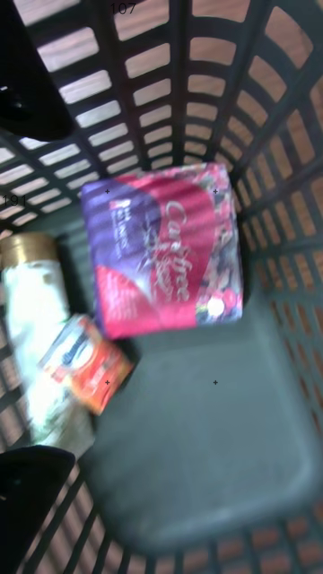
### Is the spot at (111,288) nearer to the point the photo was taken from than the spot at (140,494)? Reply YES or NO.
YES

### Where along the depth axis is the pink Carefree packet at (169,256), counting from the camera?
about 228 millimetres

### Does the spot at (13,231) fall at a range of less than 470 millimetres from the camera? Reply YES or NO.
YES

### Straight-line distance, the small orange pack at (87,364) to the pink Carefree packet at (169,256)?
about 117 millimetres

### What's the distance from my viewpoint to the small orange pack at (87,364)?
about 251 millimetres

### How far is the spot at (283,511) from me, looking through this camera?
about 288 millimetres

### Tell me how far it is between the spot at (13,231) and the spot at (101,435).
about 223 millimetres

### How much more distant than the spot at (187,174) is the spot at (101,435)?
about 73 millimetres

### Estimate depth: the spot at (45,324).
about 251 millimetres

